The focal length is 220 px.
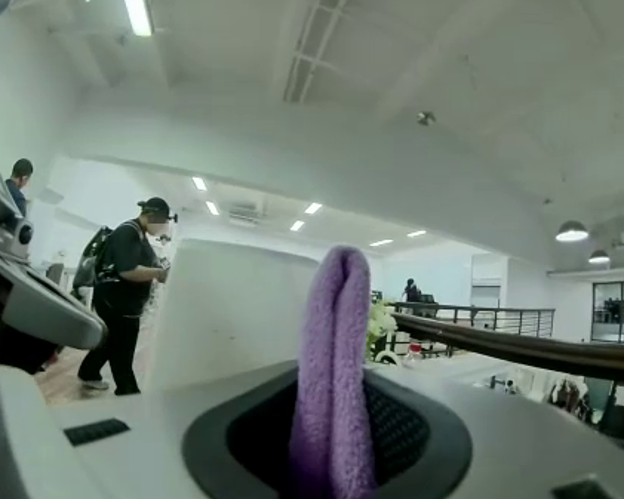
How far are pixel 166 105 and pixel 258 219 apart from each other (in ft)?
11.265

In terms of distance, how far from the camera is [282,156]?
2560 millimetres

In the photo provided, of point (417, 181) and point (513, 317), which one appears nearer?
point (417, 181)

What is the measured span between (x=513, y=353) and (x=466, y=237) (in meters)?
3.403

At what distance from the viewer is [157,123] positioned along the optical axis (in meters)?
2.218

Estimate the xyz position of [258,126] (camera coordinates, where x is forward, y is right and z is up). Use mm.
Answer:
(2504, -668, 1492)

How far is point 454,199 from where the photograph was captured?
121.17 inches

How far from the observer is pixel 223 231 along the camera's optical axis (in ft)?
18.640

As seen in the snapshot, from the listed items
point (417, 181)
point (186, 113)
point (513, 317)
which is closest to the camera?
point (186, 113)

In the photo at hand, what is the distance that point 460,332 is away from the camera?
633 millimetres

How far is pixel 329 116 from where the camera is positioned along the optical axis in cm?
269.9

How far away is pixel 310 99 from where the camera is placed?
2.652 m

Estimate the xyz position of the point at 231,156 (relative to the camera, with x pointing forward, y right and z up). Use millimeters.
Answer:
(2419, -935, 1071)

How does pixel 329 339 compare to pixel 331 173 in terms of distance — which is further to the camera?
pixel 331 173

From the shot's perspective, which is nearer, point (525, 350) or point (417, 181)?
point (525, 350)

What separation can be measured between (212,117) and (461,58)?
9.426ft

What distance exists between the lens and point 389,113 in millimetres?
2656

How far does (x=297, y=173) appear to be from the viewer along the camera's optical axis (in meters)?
2.597

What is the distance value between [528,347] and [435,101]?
294.1cm

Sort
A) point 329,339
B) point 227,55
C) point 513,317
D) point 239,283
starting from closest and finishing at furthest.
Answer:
1. point 329,339
2. point 239,283
3. point 227,55
4. point 513,317

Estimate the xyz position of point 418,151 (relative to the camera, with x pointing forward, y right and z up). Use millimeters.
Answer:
(2930, 1565, 1464)

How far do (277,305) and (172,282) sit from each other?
6.8 centimetres

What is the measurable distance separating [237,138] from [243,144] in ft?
0.352
